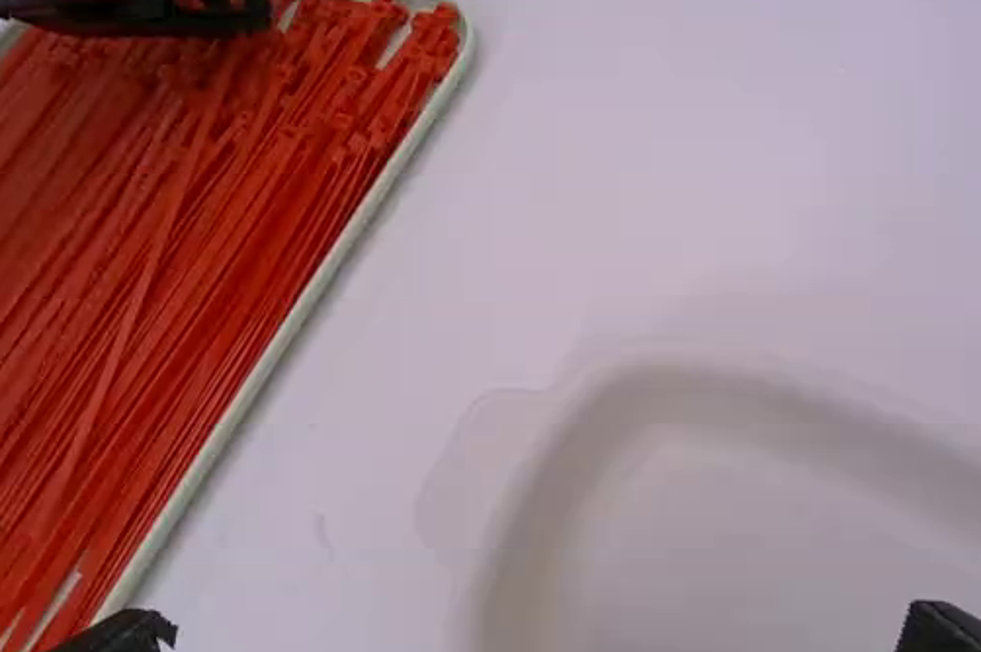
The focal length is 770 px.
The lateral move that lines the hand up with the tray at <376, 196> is 0.07 m left.
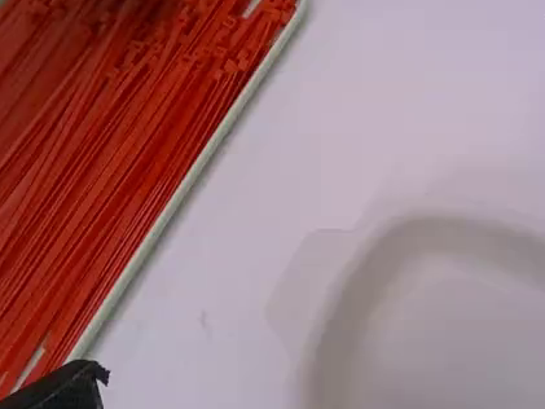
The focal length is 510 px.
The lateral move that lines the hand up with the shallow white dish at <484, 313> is 0.07 m right.
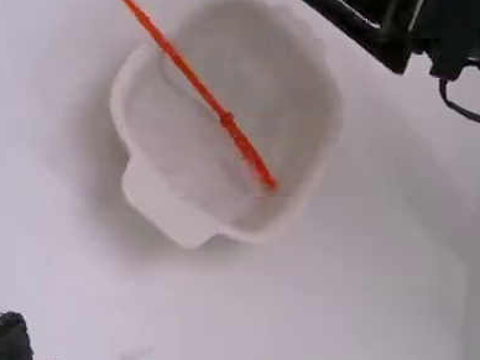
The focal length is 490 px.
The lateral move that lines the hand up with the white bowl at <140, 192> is 0.07 m left.
